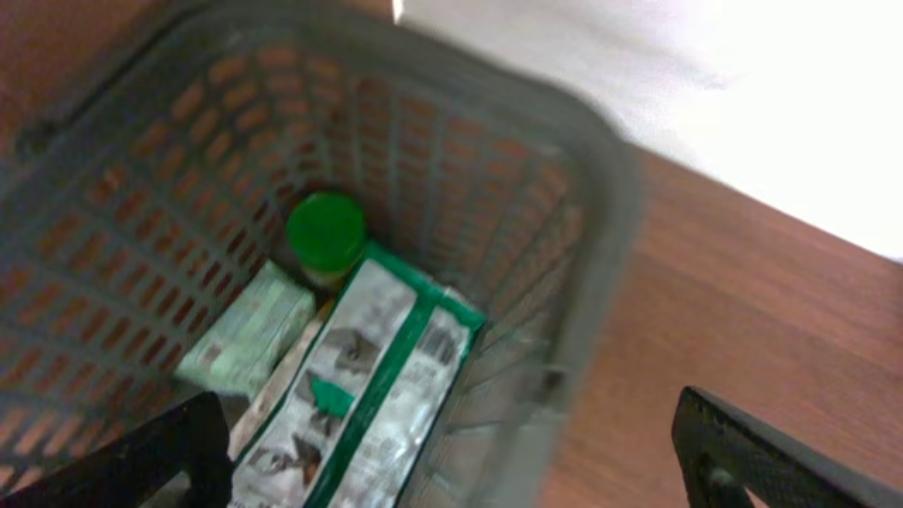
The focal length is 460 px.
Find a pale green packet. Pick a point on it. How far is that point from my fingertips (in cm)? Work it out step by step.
Where the fingertips would meet: at (448, 416), depth ≈ 9.5 cm
Pale green packet: at (230, 361), depth ≈ 39.5 cm
Forward = object depth - fingertip depth = 39.5 - 9.5 = 30.0 cm
Right of the fingertips ≈ -19.2 cm
Down from the fingertips ≈ 5.9 cm
Distance = √(forward² + right² + down²) = √(30.0² + (-19.2)² + 5.9²) = 36.1 cm
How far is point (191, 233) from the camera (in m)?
0.343
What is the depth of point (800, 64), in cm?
44.4
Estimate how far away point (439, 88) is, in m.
0.285
